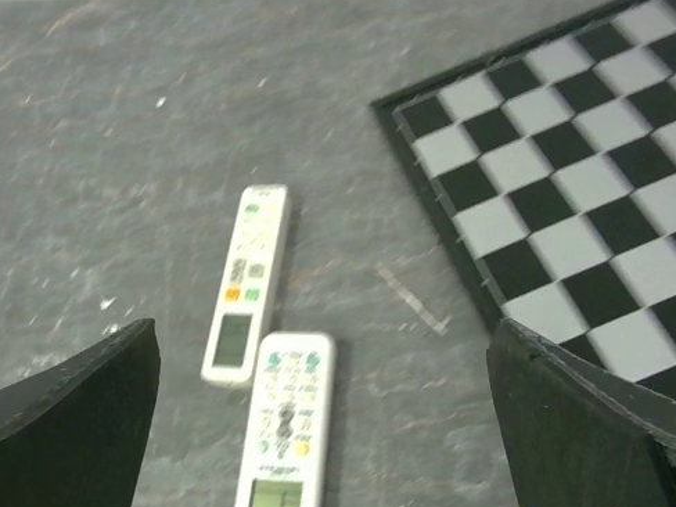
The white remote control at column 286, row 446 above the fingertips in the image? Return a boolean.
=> False
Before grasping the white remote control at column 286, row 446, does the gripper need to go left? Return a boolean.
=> True
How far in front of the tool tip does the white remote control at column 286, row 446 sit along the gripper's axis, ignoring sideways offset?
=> 56 millimeters
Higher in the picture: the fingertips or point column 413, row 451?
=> The fingertips
